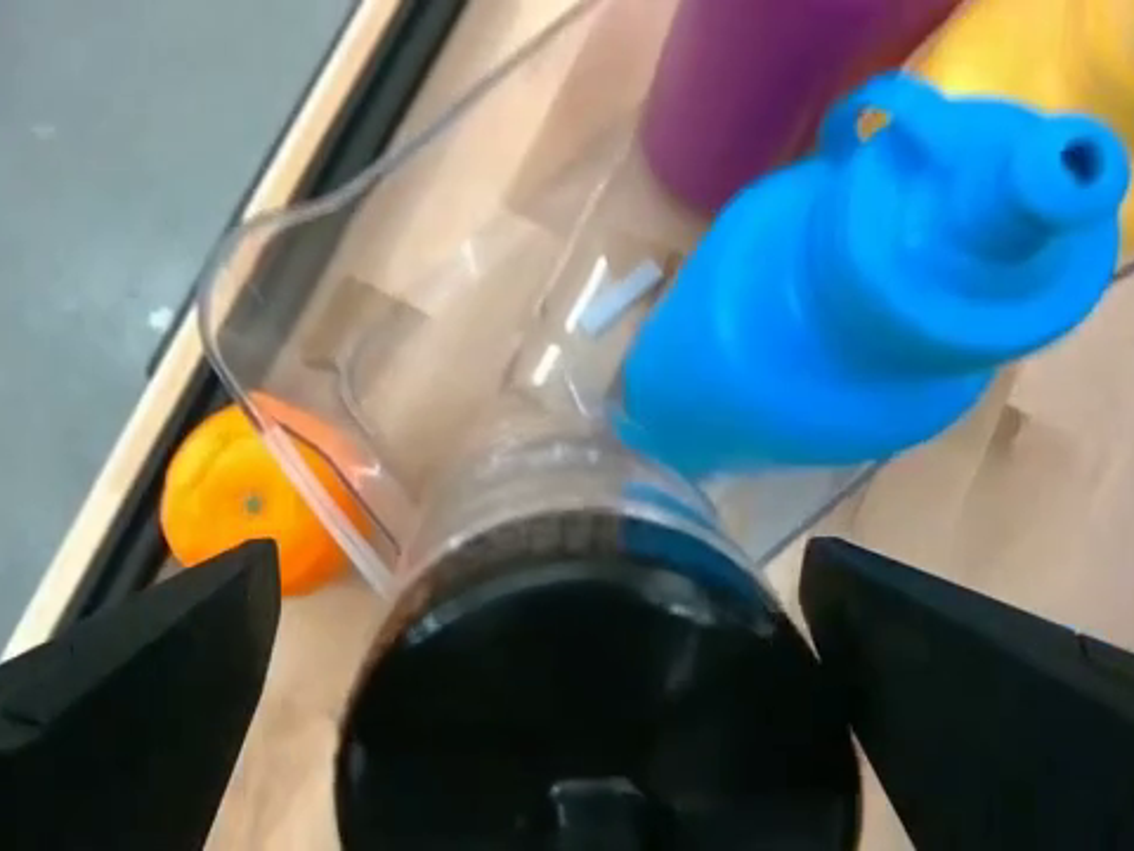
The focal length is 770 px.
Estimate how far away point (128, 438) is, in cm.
31.8
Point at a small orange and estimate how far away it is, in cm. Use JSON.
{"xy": [230, 499], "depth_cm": 25.6}
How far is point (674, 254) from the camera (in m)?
0.314
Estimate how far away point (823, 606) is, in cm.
10.2
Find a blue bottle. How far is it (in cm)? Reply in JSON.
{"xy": [908, 258], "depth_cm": 12.6}
